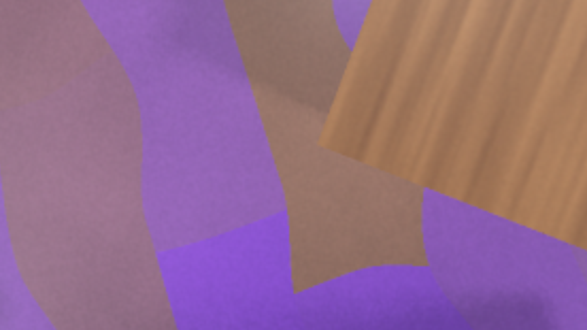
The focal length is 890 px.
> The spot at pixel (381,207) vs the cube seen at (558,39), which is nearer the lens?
The cube seen at (558,39)
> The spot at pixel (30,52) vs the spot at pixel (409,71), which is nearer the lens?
The spot at pixel (409,71)
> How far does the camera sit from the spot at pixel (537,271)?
~133mm
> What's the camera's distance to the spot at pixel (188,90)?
~138mm
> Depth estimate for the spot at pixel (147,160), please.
~140mm
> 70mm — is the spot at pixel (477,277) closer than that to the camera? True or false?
False
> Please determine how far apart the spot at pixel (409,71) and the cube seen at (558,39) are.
~16mm
